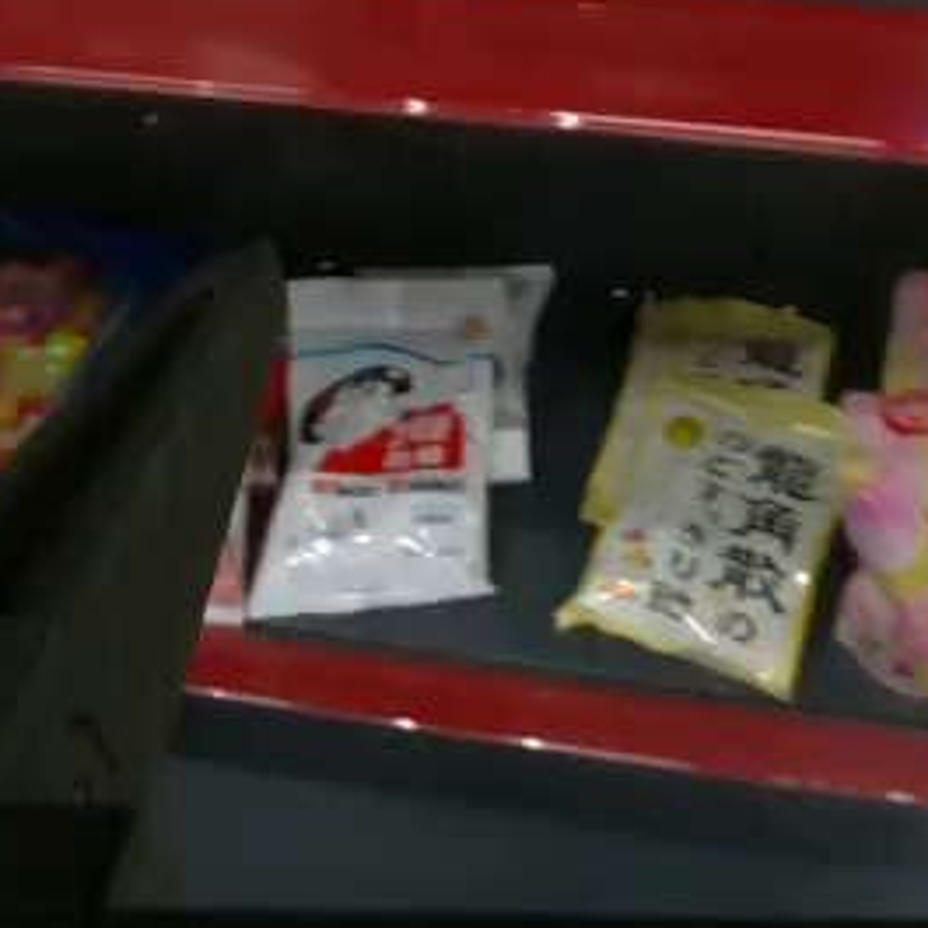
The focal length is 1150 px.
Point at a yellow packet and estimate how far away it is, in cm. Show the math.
Position in the image: (709, 558)
Opposite edges: (622, 493), (825, 559)
Apparent size = √((825 - 622)² + (559 - 493)²) = 213 px
Physical size ≈ 12.3 cm
Distance = focal length × physical size / apparent size = 1150 × 12.3 / 213 = 66.4 cm
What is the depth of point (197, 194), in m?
0.83
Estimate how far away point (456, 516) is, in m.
0.66
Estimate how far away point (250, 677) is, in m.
0.65
